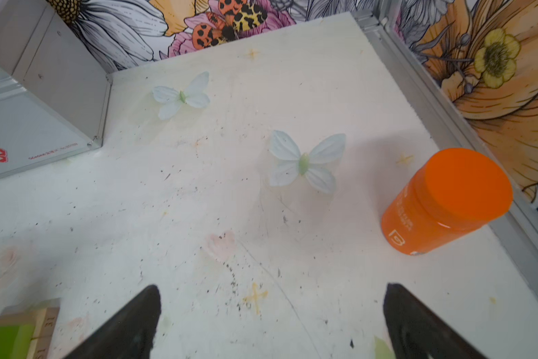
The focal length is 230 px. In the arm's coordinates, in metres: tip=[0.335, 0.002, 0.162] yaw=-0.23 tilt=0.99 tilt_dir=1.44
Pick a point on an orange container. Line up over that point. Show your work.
Orange container: pixel (457, 193)
Where the gripper would land: (293, 303)
Error right in the picture ≈ 0.116 m
Error up in the picture ≈ 0.056 m
Picture right, in the arm's axes = (cos(yaw), sin(yaw)) = (cos(-0.23), sin(-0.23)) = (0.974, -0.228)
Picture up, in the arm's axes = (-sin(yaw), cos(yaw)) = (0.228, 0.974)
Move = error right × picture right + error up × picture up = 0.116 × (0.974, -0.228) + 0.056 × (0.228, 0.974) = (0.126, 0.028) m
Target = tip + move = (0.335, 0.002) + (0.126, 0.028) = (0.461, 0.030) m
Distance to move = √(0.126² + 0.028²) = 0.129 m
Lined up before moving (within 0.02 m)? 0.129 ≥ 0.02, so no
